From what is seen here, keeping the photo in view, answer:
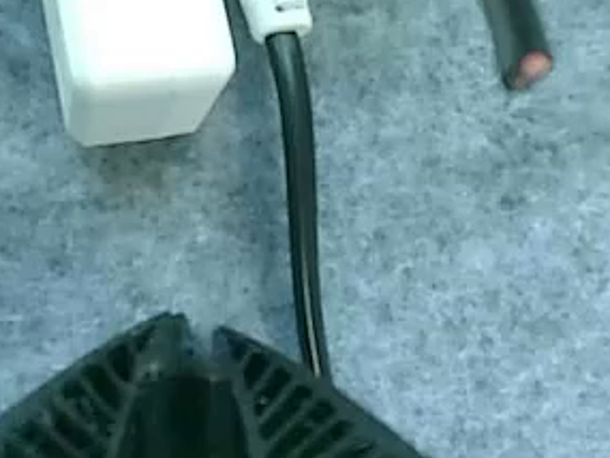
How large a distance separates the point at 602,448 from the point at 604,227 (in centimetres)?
3.5

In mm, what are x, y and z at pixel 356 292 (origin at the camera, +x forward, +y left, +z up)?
(151, -8, -10)

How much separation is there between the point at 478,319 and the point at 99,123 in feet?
0.22

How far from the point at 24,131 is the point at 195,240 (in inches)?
1.21

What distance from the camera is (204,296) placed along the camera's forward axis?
0.477 feet

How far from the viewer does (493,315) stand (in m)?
0.15

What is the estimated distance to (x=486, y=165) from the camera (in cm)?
15.8

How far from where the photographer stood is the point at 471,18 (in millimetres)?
160

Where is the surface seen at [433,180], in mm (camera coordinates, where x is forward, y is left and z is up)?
(155, -21, 8)

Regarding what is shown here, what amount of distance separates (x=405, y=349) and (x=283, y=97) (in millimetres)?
44

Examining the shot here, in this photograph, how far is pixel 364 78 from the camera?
15.5cm

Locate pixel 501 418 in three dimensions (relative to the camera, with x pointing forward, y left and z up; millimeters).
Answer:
(154, -30, -29)

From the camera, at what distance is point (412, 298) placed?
0.501ft

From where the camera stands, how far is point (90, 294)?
143 mm

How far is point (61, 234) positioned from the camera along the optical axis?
0.471 ft

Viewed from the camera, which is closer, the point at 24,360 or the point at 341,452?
the point at 341,452

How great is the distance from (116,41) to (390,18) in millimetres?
51

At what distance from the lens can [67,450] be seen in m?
0.10
